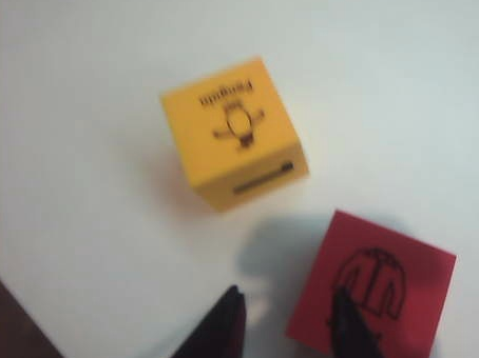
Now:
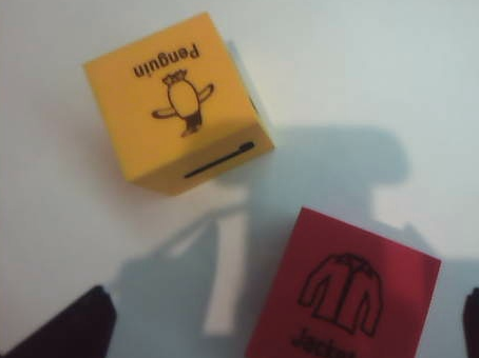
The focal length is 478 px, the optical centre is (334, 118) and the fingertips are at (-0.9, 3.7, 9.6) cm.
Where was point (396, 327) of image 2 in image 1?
[417, 312]
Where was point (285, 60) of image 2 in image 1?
[319, 101]
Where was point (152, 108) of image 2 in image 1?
[213, 130]
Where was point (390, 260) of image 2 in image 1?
[412, 255]
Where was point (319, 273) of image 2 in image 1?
[350, 265]
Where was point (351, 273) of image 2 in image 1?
[378, 265]
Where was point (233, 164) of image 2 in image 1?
[274, 185]
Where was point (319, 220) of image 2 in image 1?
[350, 220]
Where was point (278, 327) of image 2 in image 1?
[314, 310]
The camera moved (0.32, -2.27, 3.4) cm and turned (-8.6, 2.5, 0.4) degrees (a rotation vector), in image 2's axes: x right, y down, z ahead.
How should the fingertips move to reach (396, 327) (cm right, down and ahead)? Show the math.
In image 1: (417, 312)
Lens distortion: small
Corrected for the turn = (417, 312) rotated by (8.6, -2.5, -0.4) degrees = (393, 231)
Disparity in y = 231 - 327 = -96 px
Pixels from centre = 231 - 118 = 113 px
Depth = (focal length · move down - pixels from centre · move ahead) / disparity = (478 · (-2.27) - 113 · 3.4) / (-96) = (-1085.06 - 384.2) / (-96) = -1469.26 / (-96) = 15.3 cm
Right of the camera = (x - centre x) · depth / focal length = (396 - 334) · 15.3 / 478 = 2.0 cm
Down from the camera = (y - centre y) · depth / focal length = (327 - 118) · 15.3 / 478 = 6.7 cm
Offset = (right, down, depth) - fingertips = (2.0, 6.7, 15.3) - (-0.9, 3.7, 9.6) = (2.9, 3.0, 5.7) cm
Is that point where the fingertips would close? no
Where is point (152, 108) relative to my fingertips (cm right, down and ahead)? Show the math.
In image 1: (213, 130)
Lens distortion: small
Corrected for the turn = (213, 130) rotated by (8.6, -2.5, -0.4) degrees = (189, 59)
Disparity in y = 59 - 108 = -49 px
Pixels from centre = 59 - 118 = -59 px
Depth = (focal length · move down - pixels from centre · move ahead) / disparity = (478 · (-2.27) - (-59) · 3.4) / (-49) = (-1085.06 - (-200.6)) / (-49) = -884.46 / (-49) = 18.1 cm
Right of the camera = (x - centre x) · depth / focal length = (152 - 334) · 18.1 / 478 = -6.9 cm
Down from the camera = (y - centre y) · depth / focal length = (108 - 118) · 18.1 / 478 = -0.4 cm
Offset = (right, down, depth) - fingertips = (-6.9, -0.4, 18.1) - (-0.9, 3.7, 9.6) = (-6.0, -4.1, 8.5) cm
Is that point where the fingertips would close? no
